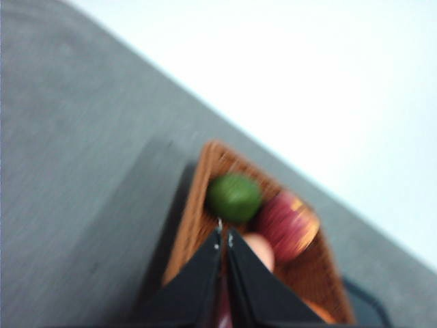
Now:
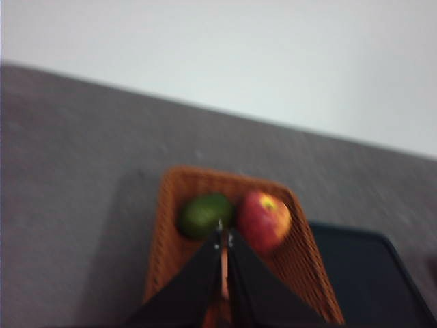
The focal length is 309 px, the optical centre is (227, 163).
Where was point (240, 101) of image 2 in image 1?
[267, 133]
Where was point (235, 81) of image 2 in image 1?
[271, 112]
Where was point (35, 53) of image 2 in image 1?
[104, 12]
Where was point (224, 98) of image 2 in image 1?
[255, 124]
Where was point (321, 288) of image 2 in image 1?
[341, 302]
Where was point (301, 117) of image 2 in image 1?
[316, 170]
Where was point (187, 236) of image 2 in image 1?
[211, 206]
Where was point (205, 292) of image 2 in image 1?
on the gripper
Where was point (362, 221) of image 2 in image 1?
[360, 279]
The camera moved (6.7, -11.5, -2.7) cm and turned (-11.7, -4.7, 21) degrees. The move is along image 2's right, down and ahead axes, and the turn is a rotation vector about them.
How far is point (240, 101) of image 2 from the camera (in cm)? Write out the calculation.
Same point in image 1: (267, 133)
Lens distortion: small
With the camera's turn undone = (267, 133) rotated by (11.7, 4.7, -21) degrees = (269, 50)
Disparity in y = 50 - 101 = -51 px
Pixels from centre = 50 - 163 = -113 px
Depth = (focal length · move down - pixels from centre · move ahead) / disparity = (309 · (-11.5) - (-113) · (-2.7)) / (-51) = (-3553.5 - 305.1) / (-51) = -3858.6 / (-51) = 75.7 cm
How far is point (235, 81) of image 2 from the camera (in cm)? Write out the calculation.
Same point in image 1: (271, 112)
Lens distortion: small
With the camera's turn undone = (271, 112) rotated by (11.7, 4.7, -21) degrees = (265, 26)
Disparity in y = 26 - 81 = -55 px
Pixels from centre = 26 - 163 = -137 px
Depth = (focal length · move down - pixels from centre · move ahead) / disparity = (309 · (-11.5) - (-137) · (-2.7)) / (-55) = (-3553.5 - 369.9) / (-55) = -3923.4 / (-55) = 71.3 cm
